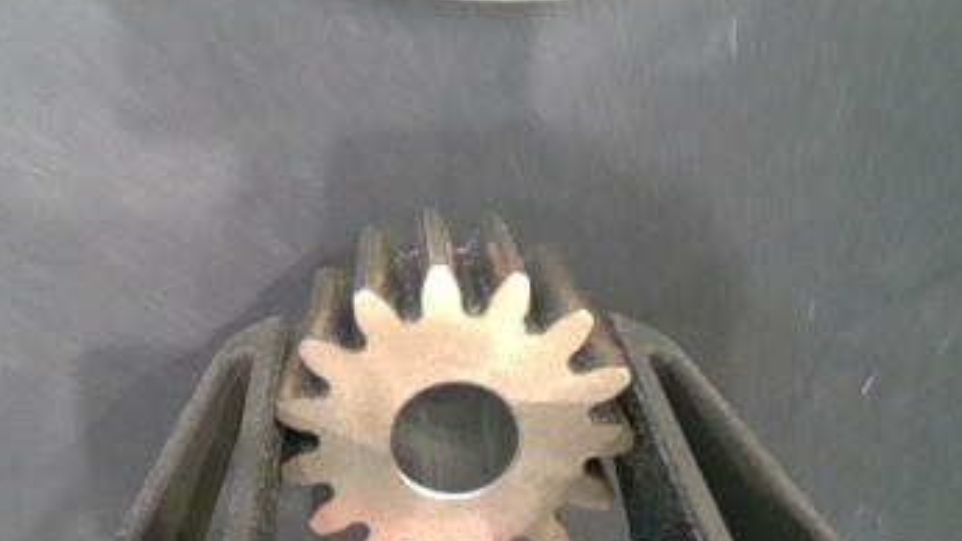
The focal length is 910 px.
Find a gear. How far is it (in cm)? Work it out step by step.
Location: (467, 322)
Endpoints: (296, 345), (611, 457)
Span in pixels = sqrt((611 - 296)^2 + (457 - 345)^2) = 334 px
Real span ≈ 4.0 cm
Depth = focal length * real span / span in pixels = 910 * 4.0 / 334 = 10.9 cm
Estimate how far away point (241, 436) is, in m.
0.096
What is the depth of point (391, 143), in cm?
13.7
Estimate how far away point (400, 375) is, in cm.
10.7
